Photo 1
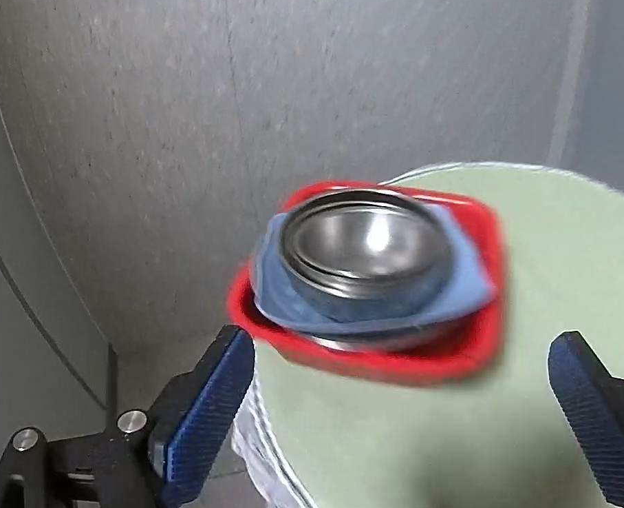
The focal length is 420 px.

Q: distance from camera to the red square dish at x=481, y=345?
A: Estimated at 283 mm.
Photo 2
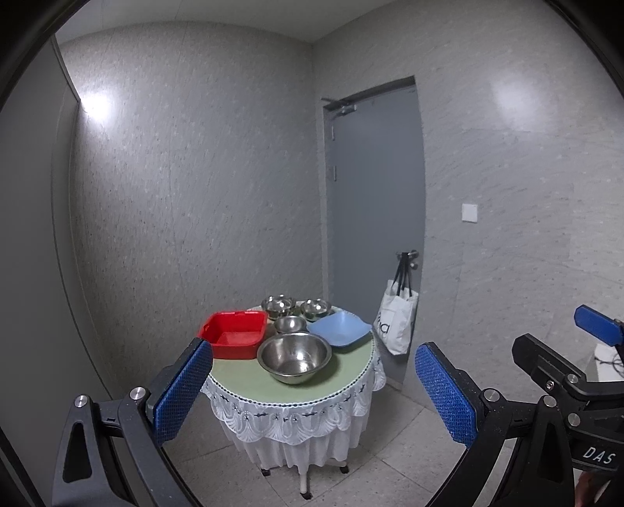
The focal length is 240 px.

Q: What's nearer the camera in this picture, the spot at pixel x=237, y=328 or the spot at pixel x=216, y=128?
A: That's the spot at pixel x=237, y=328.
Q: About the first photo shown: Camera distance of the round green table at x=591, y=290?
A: It's 367 mm away.
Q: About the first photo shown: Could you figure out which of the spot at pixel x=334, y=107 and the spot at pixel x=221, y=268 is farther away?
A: It would be the spot at pixel x=221, y=268.
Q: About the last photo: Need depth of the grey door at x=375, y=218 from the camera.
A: Estimated at 1704 mm.
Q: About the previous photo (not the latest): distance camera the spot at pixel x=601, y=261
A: It's about 385 mm away.
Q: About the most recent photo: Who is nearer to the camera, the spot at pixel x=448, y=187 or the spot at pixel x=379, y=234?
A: The spot at pixel x=448, y=187 is in front.
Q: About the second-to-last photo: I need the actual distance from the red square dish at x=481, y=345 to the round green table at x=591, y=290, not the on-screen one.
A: Roughly 184 mm in a straight line.
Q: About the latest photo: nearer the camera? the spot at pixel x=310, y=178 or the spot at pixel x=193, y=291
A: The spot at pixel x=193, y=291 is nearer.
